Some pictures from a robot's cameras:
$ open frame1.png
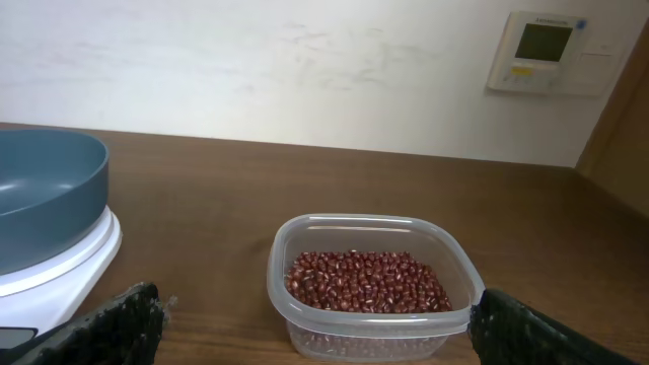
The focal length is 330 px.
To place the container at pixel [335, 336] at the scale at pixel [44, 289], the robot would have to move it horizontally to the left in the image.
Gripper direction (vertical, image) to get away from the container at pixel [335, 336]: up.
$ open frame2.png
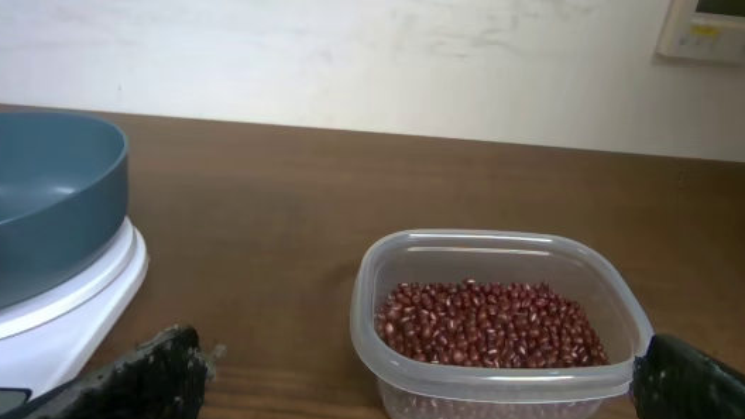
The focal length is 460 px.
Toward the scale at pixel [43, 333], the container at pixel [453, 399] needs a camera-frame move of 9.2 inches left, 0.9 inches up and 1.2 inches forward.
